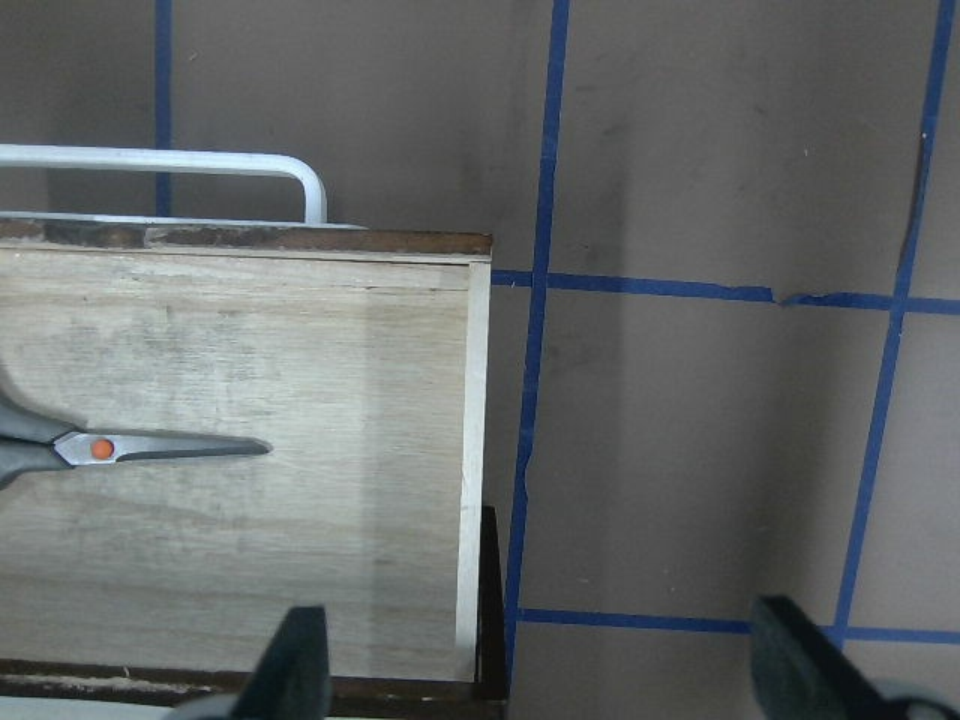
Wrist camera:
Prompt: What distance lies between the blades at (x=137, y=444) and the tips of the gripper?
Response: 268 millimetres

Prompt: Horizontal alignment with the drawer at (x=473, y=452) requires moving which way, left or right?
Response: left

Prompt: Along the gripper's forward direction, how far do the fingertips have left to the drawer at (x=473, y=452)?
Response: 151 millimetres

